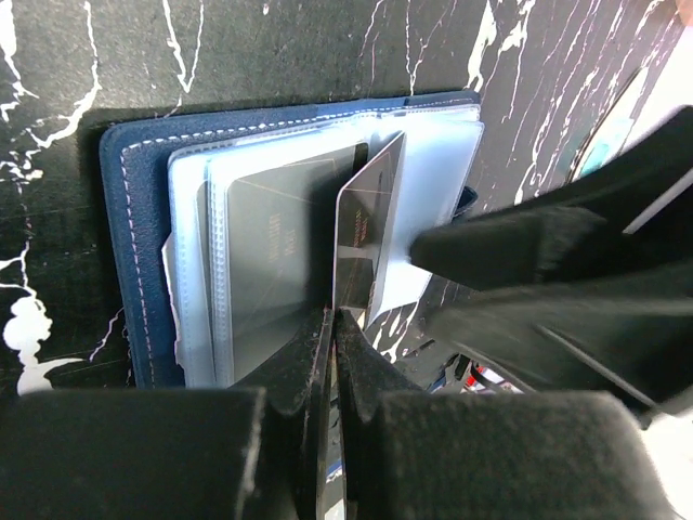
(1) the camera and the surface at (154, 313) more than 50 mm apart? (yes/no)
Solution: yes
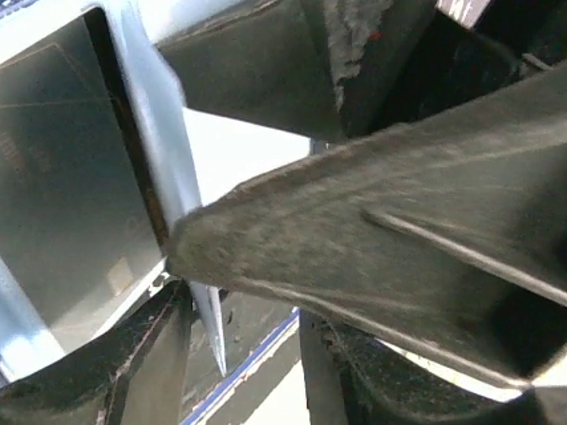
(2) the camera and the surface at (222, 264) more than 120 mm apart? (yes/no)
Solution: no
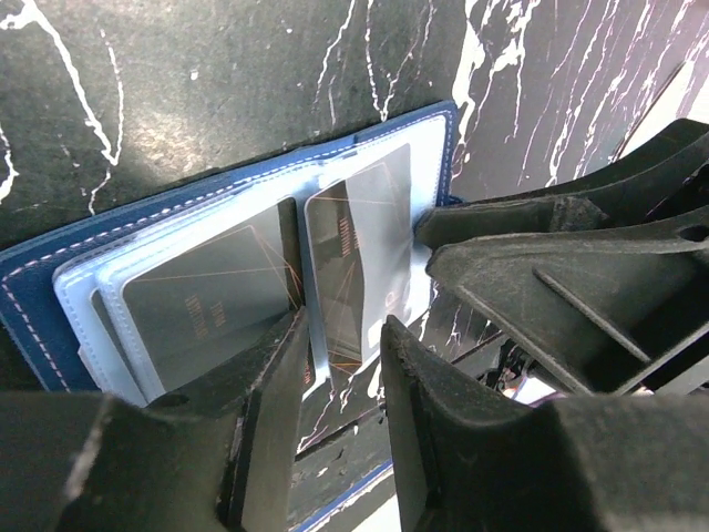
(3) the camera and the surface at (17, 315) more than 140 mm apart? (yes/no)
Solution: no
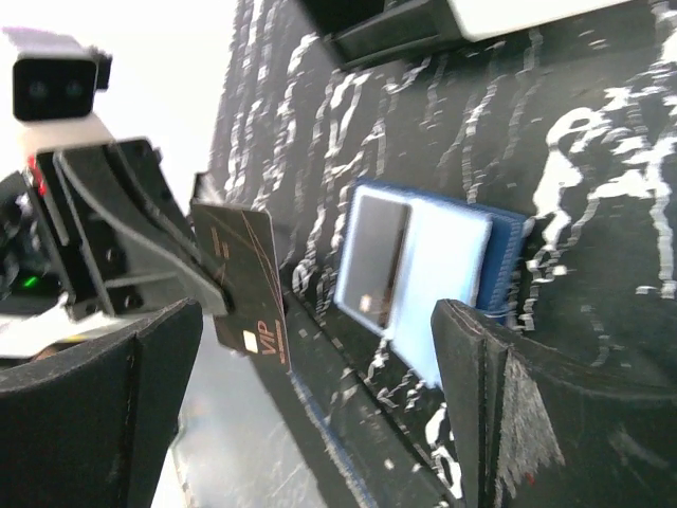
(4) the camera and the surface at (48, 241) more than 400 mm apart? (yes/no)
Solution: no
